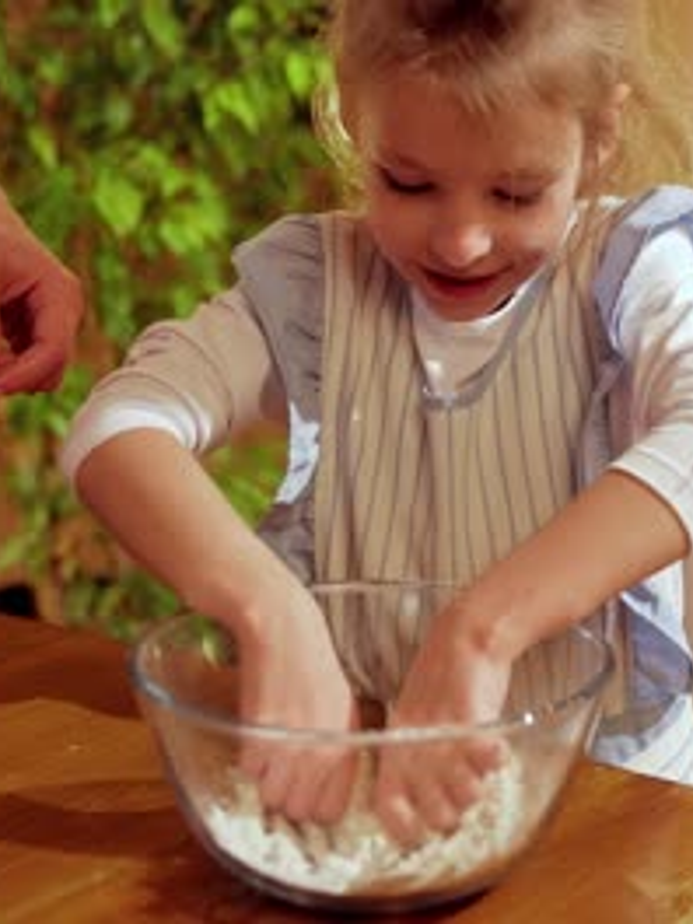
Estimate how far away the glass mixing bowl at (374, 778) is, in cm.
98.4
